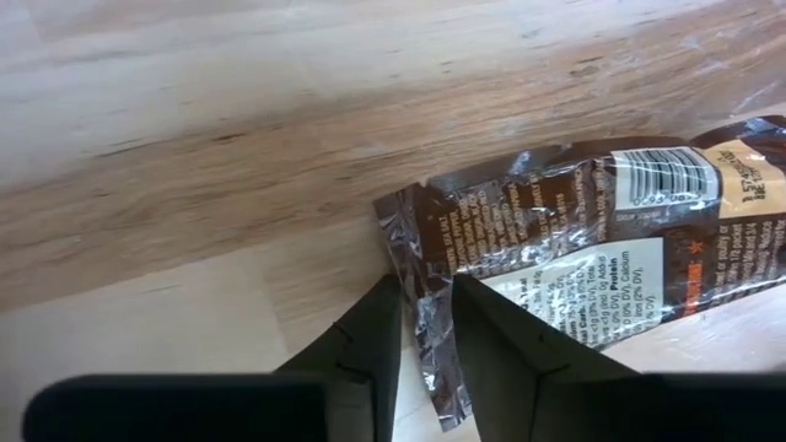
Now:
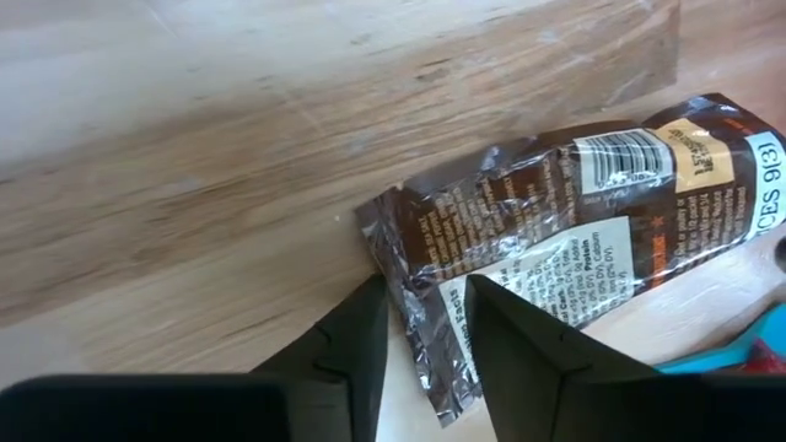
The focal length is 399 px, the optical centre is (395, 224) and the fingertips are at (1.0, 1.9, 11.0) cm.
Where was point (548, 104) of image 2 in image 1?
[678, 107]
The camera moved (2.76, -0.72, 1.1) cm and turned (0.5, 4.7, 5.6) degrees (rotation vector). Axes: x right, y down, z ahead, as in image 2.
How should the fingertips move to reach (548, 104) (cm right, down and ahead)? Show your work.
Match in image 1: (678, 107)
Lens distortion: small
Corrected for the turn = (678, 107) rotated by (-0.5, -4.7, -5.6) degrees = (619, 93)
Shift in x = 619 - 548 = 71 px
Pixels from centre = 619 - 395 = 224 px
Depth = (focal length · move right - pixels from centre · move ahead) / shift = (399 · 2.76 - 224 · 1.1) / 71 = (1101.24 - 246.4) / 71 = 854.84 / 71 = 12.0 cm
Right of the camera = (x - centre x) · depth / focal length = (548 - 395) · 12.0 / 399 = 4.6 cm
Down from the camera = (y - centre y) · depth / focal length = (104 - 224) · 12.0 / 399 = -3.6 cm
Offset = (right, down, depth) - fingertips = (4.6, -3.6, 12.0) - (1.0, 1.9, 11.0) = (3.6, -5.5, 1.0) cm
Is that point where the fingertips would close? no
